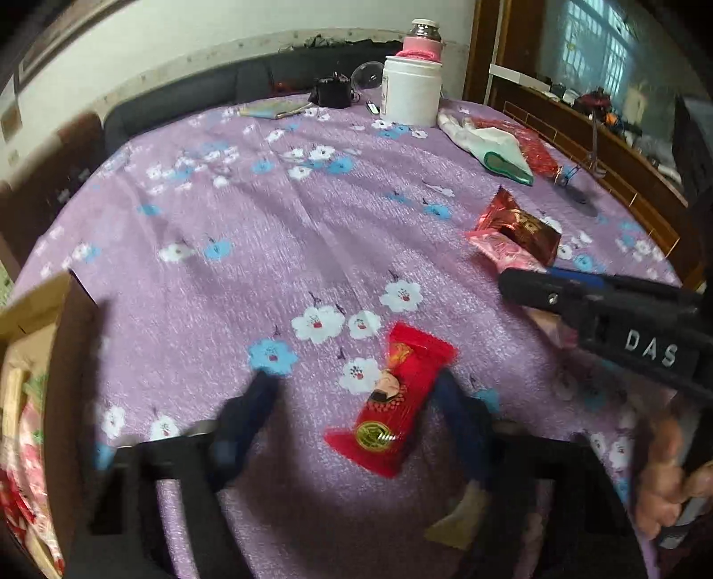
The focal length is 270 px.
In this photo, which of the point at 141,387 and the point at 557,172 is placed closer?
the point at 141,387

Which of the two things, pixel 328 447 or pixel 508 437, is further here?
pixel 328 447

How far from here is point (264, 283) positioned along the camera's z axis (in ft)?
0.512

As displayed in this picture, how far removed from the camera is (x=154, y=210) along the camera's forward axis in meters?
0.201

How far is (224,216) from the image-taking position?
0.190 metres

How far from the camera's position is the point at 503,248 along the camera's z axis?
0.142 metres

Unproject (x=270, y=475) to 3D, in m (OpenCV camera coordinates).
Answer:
(-0.036, 0.075, 0.096)

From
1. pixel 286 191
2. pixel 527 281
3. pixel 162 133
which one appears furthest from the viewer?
pixel 162 133

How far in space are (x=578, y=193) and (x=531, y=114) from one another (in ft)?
3.057

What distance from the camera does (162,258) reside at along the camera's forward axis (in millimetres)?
164

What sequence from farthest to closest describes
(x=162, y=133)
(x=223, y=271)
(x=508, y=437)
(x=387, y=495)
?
(x=162, y=133), (x=223, y=271), (x=387, y=495), (x=508, y=437)

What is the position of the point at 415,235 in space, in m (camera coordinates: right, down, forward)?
(0.042, -0.044, 0.183)

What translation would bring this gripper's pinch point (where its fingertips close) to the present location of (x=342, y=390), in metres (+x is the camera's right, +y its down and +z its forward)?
(-0.006, 0.007, -0.009)

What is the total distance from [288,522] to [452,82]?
1.891 metres

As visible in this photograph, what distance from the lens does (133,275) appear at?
0.156 meters

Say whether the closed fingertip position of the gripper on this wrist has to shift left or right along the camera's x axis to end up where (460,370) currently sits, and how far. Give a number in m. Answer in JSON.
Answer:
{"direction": "right", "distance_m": 0.053}

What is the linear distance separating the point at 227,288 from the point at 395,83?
33.7 cm

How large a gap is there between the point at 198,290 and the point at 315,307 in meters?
0.077

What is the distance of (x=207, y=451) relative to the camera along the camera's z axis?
5.9cm

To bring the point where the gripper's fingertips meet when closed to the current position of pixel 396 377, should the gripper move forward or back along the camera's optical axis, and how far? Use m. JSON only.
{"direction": "back", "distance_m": 0.022}

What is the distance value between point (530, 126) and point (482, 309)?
1.205m

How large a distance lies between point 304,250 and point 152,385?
124 mm

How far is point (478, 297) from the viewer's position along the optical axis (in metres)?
0.153

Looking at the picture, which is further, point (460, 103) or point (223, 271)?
point (460, 103)

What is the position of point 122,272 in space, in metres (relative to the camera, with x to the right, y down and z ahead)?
(-0.184, -0.021, 0.159)

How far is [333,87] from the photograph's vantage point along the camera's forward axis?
359 millimetres

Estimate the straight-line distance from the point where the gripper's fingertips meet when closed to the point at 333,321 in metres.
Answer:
0.028
